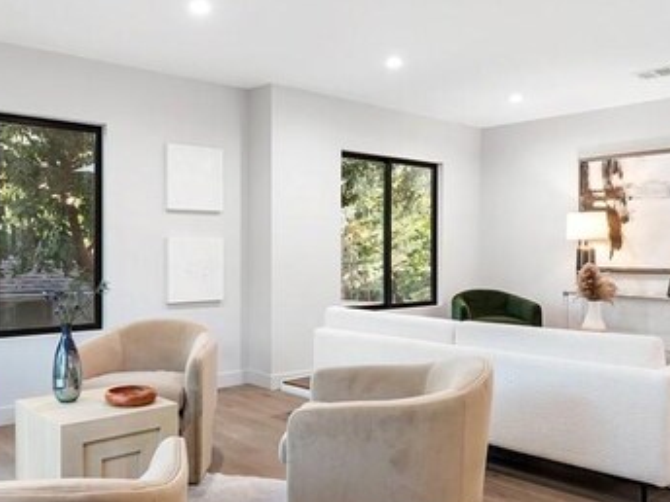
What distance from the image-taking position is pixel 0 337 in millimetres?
4241

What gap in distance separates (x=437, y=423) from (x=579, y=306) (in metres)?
4.99

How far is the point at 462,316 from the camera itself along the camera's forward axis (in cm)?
616

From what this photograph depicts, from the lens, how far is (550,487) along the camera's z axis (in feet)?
11.0

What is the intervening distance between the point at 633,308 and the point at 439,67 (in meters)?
3.09

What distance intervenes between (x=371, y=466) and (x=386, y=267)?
14.8ft

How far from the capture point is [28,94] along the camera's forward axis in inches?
171

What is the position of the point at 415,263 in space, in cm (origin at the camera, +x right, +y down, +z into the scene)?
(85, 14, 697)

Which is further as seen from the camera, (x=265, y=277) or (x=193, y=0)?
(x=265, y=277)

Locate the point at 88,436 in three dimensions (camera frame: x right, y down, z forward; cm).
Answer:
(-97, 73, 245)

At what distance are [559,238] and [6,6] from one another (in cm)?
552

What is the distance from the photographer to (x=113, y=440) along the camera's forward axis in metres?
2.53

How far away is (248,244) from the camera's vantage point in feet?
18.4

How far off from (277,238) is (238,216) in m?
0.42

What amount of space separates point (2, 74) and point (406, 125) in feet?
12.6

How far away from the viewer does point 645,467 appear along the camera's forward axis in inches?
118

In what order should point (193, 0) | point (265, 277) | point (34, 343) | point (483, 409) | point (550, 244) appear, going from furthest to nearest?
point (550, 244) → point (265, 277) → point (34, 343) → point (193, 0) → point (483, 409)

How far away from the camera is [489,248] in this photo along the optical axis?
7.50 meters

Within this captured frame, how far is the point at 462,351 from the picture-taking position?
361cm

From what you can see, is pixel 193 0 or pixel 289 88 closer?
pixel 193 0

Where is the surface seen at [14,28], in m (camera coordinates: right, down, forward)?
(-2.04, -1.42, 3.95)

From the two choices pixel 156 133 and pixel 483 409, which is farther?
pixel 156 133

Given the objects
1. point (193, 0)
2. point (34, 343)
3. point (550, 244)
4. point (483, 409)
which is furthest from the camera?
point (550, 244)
